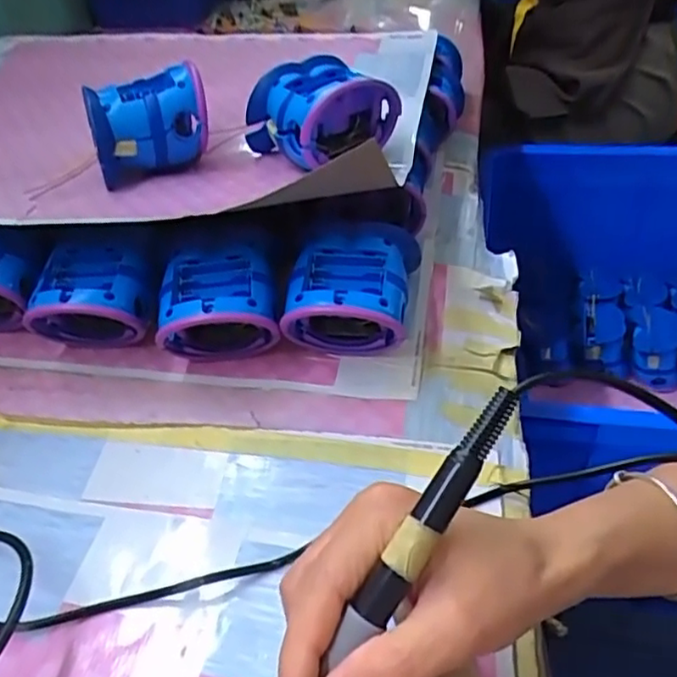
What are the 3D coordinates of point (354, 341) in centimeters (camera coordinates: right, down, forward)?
(1.1, 0.2, 44.2)

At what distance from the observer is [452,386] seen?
0.427 metres

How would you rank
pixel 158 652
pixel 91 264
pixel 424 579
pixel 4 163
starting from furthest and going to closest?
pixel 4 163, pixel 91 264, pixel 158 652, pixel 424 579

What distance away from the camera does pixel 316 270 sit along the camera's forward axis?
1.418ft

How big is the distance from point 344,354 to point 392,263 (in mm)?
71

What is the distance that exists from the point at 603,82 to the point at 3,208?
81.5cm

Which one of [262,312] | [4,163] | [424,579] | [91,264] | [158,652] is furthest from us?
[4,163]

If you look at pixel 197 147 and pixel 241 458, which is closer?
pixel 241 458

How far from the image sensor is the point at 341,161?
371mm

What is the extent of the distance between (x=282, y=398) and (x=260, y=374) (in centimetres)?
3.0

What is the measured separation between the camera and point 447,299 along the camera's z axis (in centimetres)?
46.9

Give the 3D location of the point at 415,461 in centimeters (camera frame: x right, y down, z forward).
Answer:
(4.6, 7.3, 38.2)

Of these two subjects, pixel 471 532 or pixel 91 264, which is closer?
pixel 471 532

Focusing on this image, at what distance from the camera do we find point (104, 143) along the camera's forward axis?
1.456 feet

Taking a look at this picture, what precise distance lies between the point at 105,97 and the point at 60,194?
0.075m

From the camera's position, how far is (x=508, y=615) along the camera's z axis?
8.94 inches

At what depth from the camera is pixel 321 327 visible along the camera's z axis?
1.456 feet

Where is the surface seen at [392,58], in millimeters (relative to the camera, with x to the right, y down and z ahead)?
(52, -268, 614)

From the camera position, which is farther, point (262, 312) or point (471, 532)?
point (262, 312)

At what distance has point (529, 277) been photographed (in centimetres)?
90.5

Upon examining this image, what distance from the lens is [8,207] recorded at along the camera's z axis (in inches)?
17.16

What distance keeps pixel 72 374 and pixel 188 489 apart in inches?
5.77

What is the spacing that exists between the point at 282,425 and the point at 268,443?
0.018m
